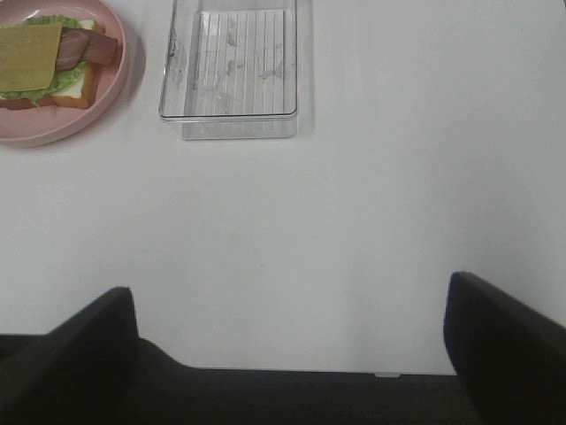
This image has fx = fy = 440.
Determine whether the plate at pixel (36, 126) is within 1000 millimeters of the end-effector fingertips.
A) No B) Yes
Answer: B
